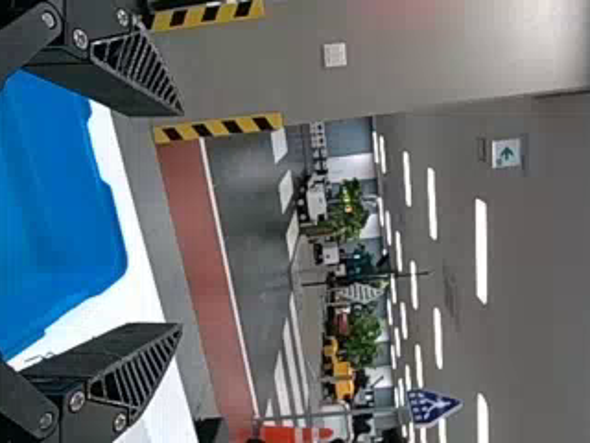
### depth check: pixel (216, 270) beyond pixel (472, 220)? (yes/no)
No.

### I'm trying to figure out if pixel (471, 117) or pixel (563, 390) is closer to the camera. Which?
Should be pixel (563, 390).

### Judge whether pixel (207, 59) lies more than 5 metres away from the camera. (yes/no)
No.

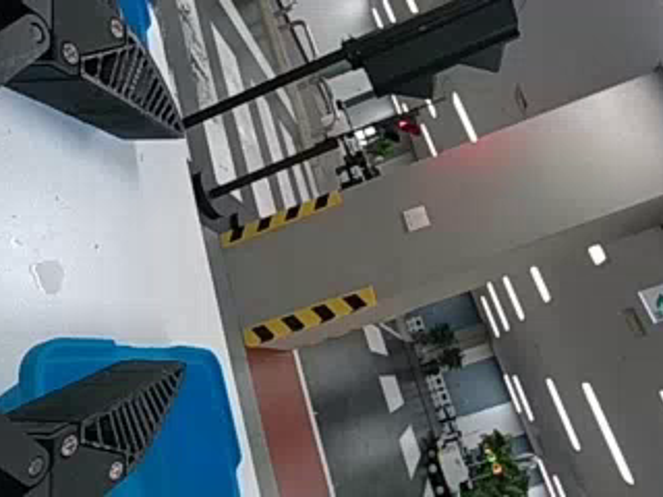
### depth check: pixel (564, 46) beyond pixel (413, 48)? (yes/no)
Yes.

### I'm trying to figure out if pixel (523, 264) or pixel (318, 404) is closer to the camera. Which?
Should be pixel (523, 264).

### Judge whether pixel (539, 152) lies more than 1 metre away from the camera. (yes/no)
Yes.

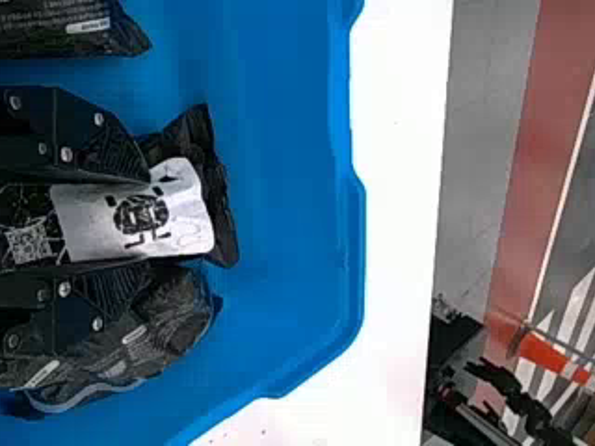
### depth check: pixel (564, 134) beyond pixel (145, 394)? (yes/no)
Yes.

### I'm trying to figure out if pixel (123, 288) or pixel (506, 134) is closer to the camera. Which?
Should be pixel (123, 288).

### Judge whether pixel (423, 264) lies more than 1 metre away from the camera. (yes/no)
No.

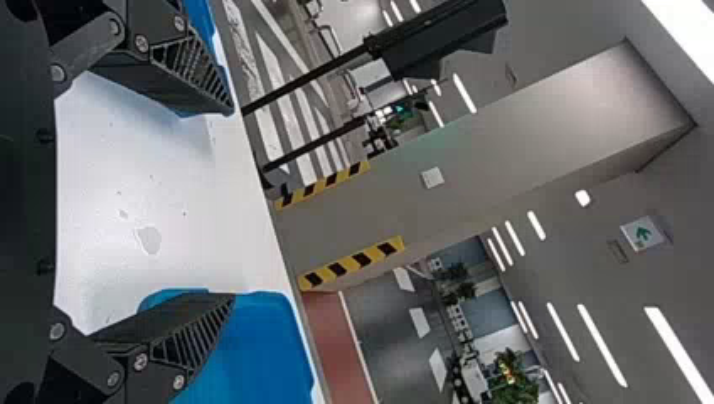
### depth check: pixel (206, 165) beyond pixel (667, 201)? (yes/no)
No.

### I'm trying to figure out if pixel (605, 273) or pixel (618, 239) is closer to the camera. Which?
Should be pixel (618, 239).

### Judge whether pixel (413, 340) lies more than 3 metres away from the camera. (yes/no)
Yes.

